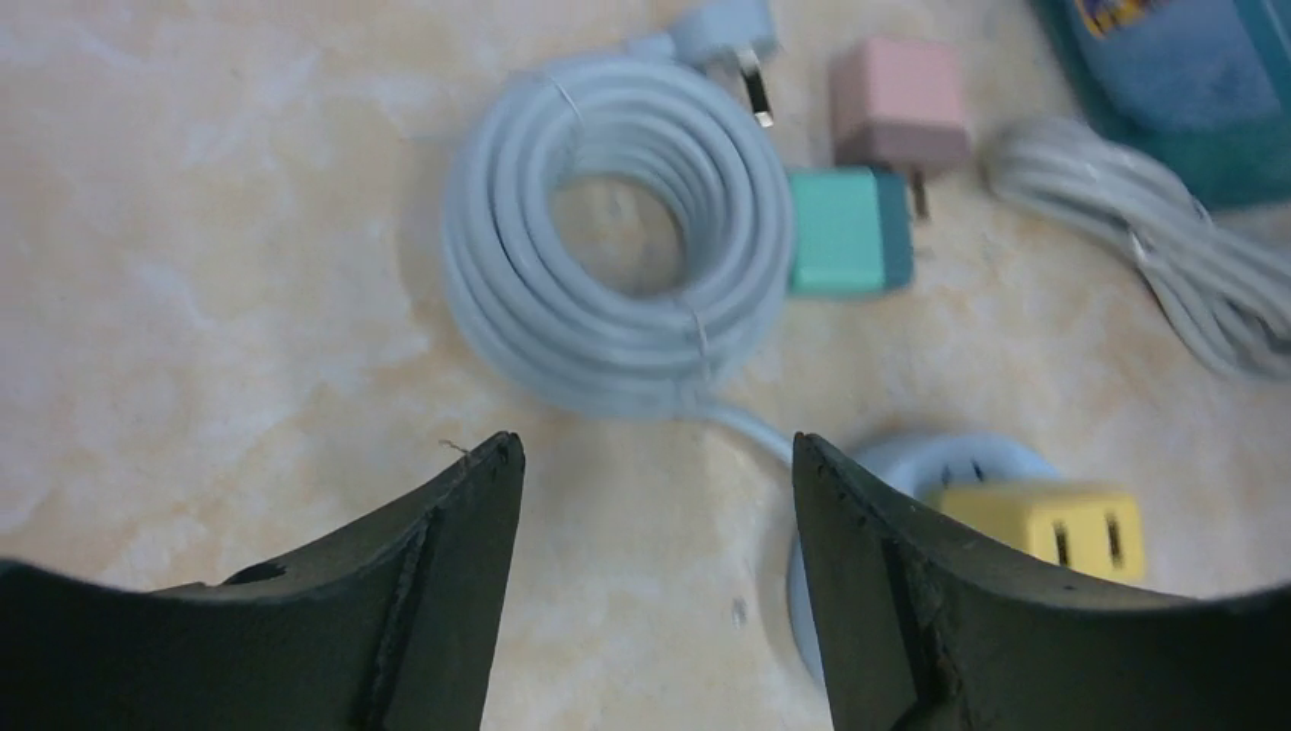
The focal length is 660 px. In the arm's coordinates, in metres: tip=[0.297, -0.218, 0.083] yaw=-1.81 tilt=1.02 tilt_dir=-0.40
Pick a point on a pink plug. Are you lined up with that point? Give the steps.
Pink plug: pixel (898, 121)
Where the gripper would land if lowered vertically: (604, 452)
Error right in the picture ≈ 0.096 m
Error up in the picture ≈ 0.113 m
Picture right, in the arm's axes = (cos(yaw), sin(yaw)) = (cos(-1.81), sin(-1.81)) = (-0.237, -0.972)
Picture up, in the arm's axes = (-sin(yaw), cos(yaw)) = (0.972, -0.237)
Move = error right × picture right + error up × picture up = 0.096 × (-0.237, -0.972) + 0.113 × (0.972, -0.237) = (0.087, -0.120) m
New position = tip + move = (0.297, -0.218) + (0.087, -0.120) = (0.384, -0.338) m
Length of the move = √(0.087² + (-0.120)²) = 0.148 m
Lined up (within 0.02 m)? 0.148 ≥ 0.02, so no
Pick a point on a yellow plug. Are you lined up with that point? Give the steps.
Yellow plug: pixel (1069, 521)
Where the gripper would land if lowered vertically: (604, 452)
Error right in the picture ≈ 0.112 m
Error up in the picture ≈ -0.019 m
Picture right, in the arm's axes = (cos(yaw), sin(yaw)) = (cos(-1.81), sin(-1.81)) = (-0.237, -0.972)
Picture up, in the arm's axes = (-sin(yaw), cos(yaw)) = (0.972, -0.237)
Move = error right × picture right + error up × picture up = 0.112 × (-0.237, -0.972) + (-0.019) × (0.972, -0.237) = (-0.045, -0.104) m
New position = tip + move = (0.297, -0.218) + (-0.045, -0.104) = (0.252, -0.322) m
Length of the move = √((-0.045)² + (-0.104)²) = 0.113 m
Lined up (within 0.02 m)? 0.113 ≥ 0.02, so no
